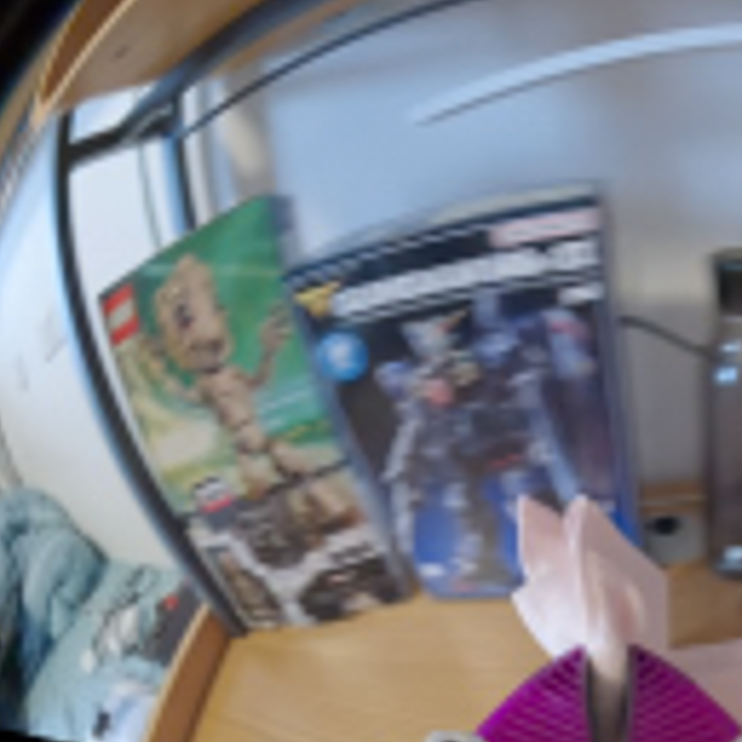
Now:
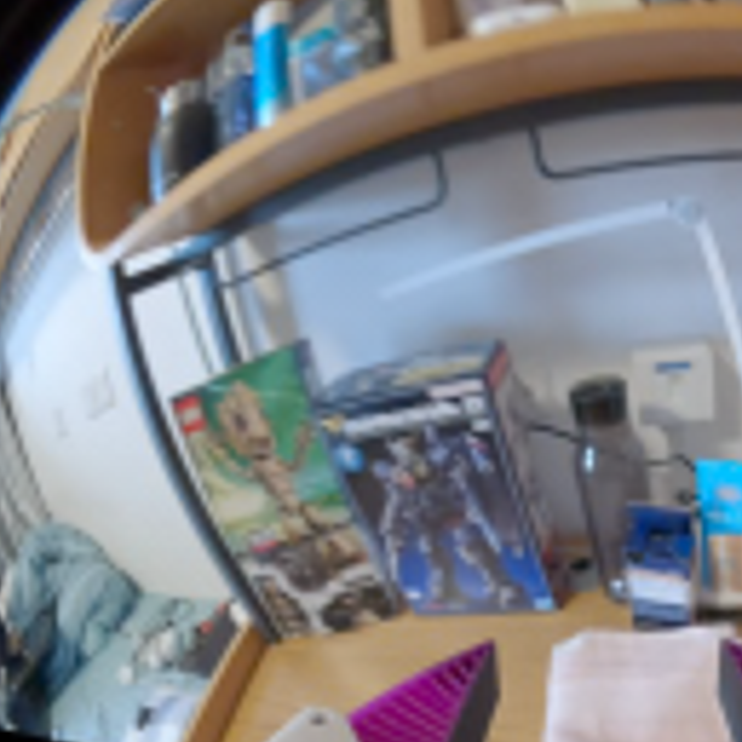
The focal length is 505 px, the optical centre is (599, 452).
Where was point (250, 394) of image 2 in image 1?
[200, 272]
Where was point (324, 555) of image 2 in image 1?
[301, 515]
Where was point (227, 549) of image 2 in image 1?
[169, 509]
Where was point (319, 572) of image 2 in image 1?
[293, 540]
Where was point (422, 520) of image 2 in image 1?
[456, 459]
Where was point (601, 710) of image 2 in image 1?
out of view
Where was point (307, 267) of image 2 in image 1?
[301, 122]
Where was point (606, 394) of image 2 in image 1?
out of view
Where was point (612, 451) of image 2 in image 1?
out of view
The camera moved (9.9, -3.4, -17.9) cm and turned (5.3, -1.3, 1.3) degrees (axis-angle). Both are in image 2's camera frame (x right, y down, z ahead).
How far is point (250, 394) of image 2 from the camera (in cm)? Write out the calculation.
Same point in image 1: (200, 272)
Lens distortion: too large to triangulate
Estimated depth ≈ 45.4 cm
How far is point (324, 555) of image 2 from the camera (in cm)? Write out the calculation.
Same point in image 1: (301, 515)
Lens distortion: too large to triangulate
Estimated depth ≈ 54.1 cm
